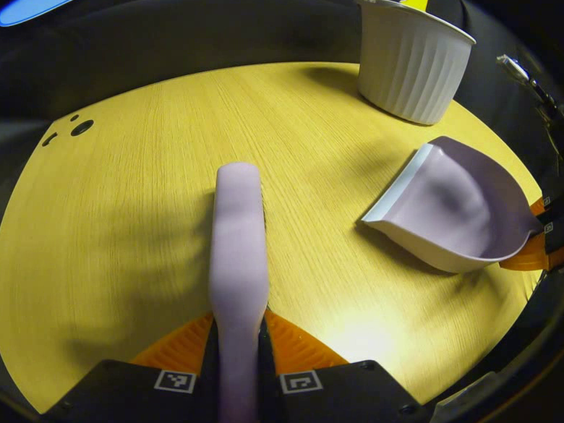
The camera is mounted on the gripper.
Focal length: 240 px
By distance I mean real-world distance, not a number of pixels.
The estimated distance from the spot at (55, 180) to the spot at (288, 273) is 34.3 centimeters.
The estimated distance from the spot at (237, 168) to the spot at (81, 202) is 20.5 centimeters.
The estimated distance from the spot at (71, 263) to the spot at (393, 142) is 42.1 centimeters.
